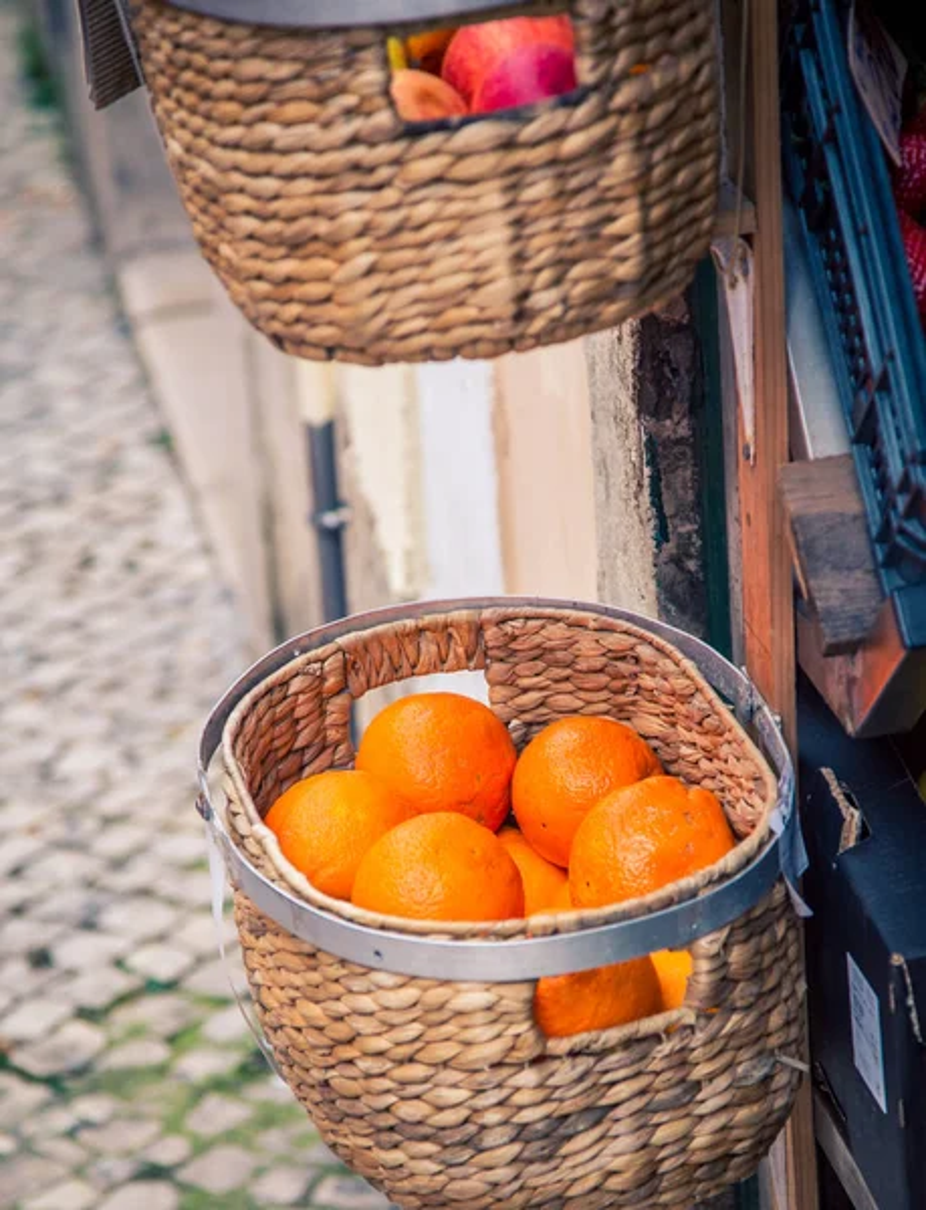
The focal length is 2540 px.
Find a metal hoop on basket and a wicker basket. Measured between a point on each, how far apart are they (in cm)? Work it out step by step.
Metal hoop on basket: at (529, 948), depth ≈ 114.8 cm
Wicker basket: at (483, 1041), depth ≈ 117.1 cm
Difference across the image ≈ 5.0 cm
Depth difference = 117.1 - 114.8 = 2.3 cm
Distance = sqrt(difference across the image^2 + depth difference^2) = sqrt(5.0^2 + 2.3^2) = 5.5 cm
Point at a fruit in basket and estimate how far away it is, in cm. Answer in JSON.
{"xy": [440, 872], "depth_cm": 122.3}
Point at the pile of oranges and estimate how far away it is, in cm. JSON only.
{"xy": [501, 864], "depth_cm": 125.7}
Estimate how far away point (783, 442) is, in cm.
128.6
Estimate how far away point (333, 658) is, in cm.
140.2
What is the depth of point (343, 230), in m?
1.090
